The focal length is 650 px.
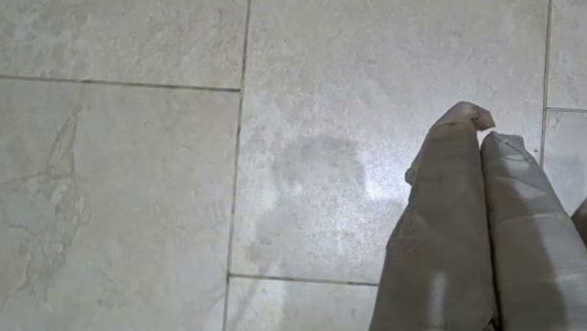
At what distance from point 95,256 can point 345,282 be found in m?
0.29

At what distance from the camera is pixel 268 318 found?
748 mm

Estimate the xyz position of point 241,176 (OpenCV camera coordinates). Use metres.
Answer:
(-0.056, 0.013, 0.760)

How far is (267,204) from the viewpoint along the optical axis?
2.467ft

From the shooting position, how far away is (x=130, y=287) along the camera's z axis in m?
0.78

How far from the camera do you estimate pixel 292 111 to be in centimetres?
74.8

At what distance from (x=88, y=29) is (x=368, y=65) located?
1.074 ft

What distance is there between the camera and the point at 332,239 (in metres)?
0.73

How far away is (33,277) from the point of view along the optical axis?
2.656 ft

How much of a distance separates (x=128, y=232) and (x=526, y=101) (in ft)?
1.57

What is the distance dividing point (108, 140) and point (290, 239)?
24.0 cm

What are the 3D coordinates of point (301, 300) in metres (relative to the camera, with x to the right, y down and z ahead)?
(0.012, 0.154, 0.740)

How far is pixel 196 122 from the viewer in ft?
2.53

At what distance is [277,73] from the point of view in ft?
2.47

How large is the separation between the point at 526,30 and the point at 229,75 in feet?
1.12

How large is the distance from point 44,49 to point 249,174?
0.28 m

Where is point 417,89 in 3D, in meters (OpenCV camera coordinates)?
(0.141, -0.085, 0.717)

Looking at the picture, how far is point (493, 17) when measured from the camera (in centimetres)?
69.8
